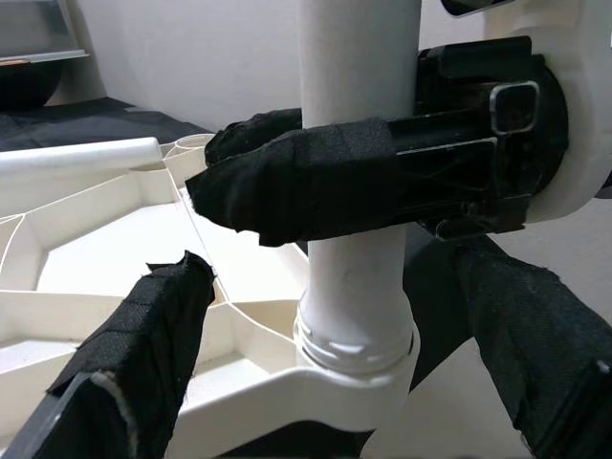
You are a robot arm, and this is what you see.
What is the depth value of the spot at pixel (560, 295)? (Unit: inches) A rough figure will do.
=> 3
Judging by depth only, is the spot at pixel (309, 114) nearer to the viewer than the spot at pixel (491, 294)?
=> No
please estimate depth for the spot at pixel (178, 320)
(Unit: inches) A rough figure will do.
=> 3
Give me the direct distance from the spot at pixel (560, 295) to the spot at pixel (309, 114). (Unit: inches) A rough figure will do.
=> 3
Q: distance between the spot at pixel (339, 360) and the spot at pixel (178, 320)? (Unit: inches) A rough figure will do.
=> 3
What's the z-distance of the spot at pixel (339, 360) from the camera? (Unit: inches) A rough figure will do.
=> 6
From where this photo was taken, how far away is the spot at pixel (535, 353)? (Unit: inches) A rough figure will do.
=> 3
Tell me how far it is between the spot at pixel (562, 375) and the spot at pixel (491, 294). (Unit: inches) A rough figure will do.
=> 1
